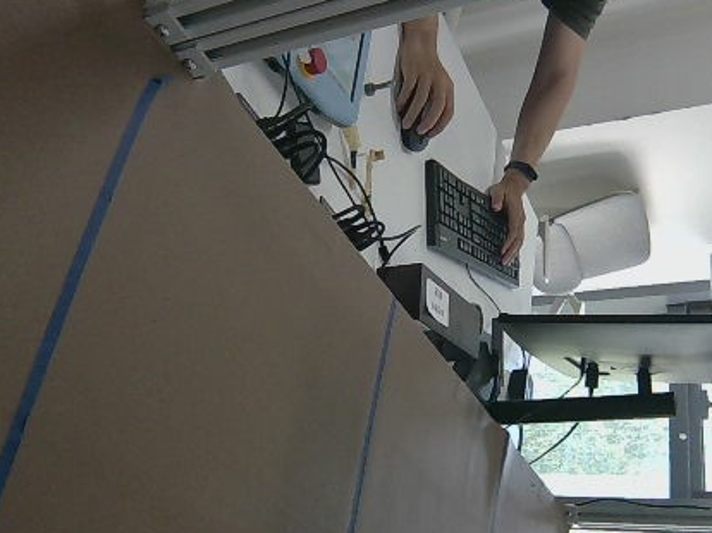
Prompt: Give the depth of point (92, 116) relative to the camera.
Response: about 20.7 inches

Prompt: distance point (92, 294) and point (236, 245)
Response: about 6.3 inches

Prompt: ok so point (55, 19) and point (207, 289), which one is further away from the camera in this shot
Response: point (207, 289)

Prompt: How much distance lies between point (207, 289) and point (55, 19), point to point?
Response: about 8.2 inches

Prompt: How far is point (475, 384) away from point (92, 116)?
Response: about 35.0 inches

